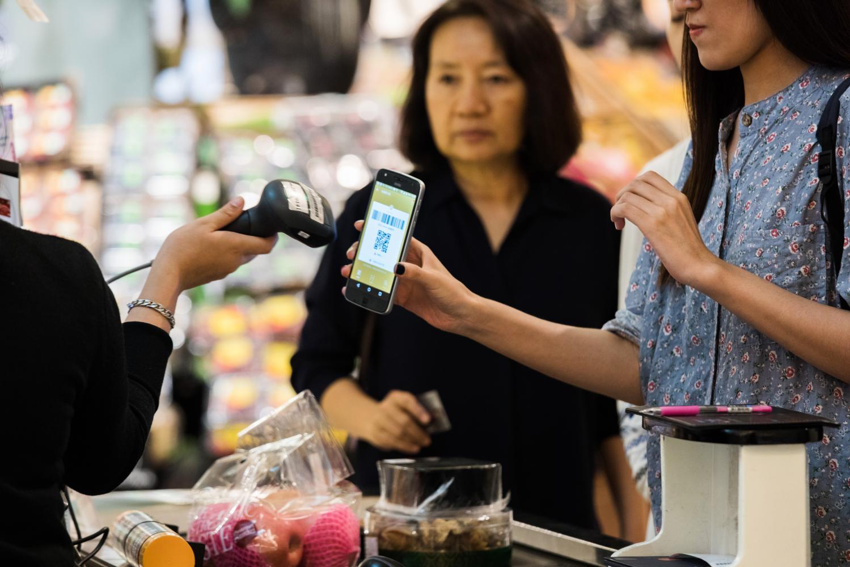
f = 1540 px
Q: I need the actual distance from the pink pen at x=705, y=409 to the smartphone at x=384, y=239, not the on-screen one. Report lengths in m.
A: 0.45 meters
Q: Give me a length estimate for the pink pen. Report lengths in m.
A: 0.12 meters
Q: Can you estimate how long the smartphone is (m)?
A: 0.15 meters
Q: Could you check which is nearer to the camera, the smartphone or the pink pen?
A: the pink pen
